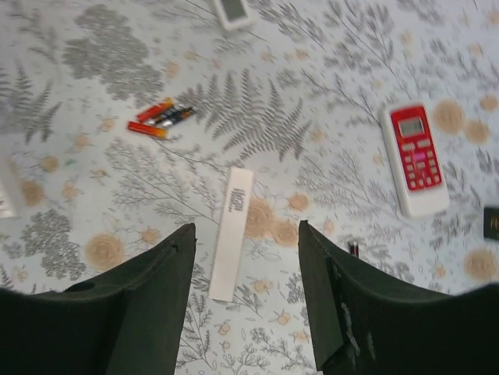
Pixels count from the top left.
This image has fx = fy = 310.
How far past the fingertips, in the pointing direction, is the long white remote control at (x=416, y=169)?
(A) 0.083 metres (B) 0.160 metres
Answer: B
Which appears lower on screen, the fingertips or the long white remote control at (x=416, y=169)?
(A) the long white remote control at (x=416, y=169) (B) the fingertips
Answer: B
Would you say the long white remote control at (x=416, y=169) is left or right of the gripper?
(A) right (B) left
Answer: A
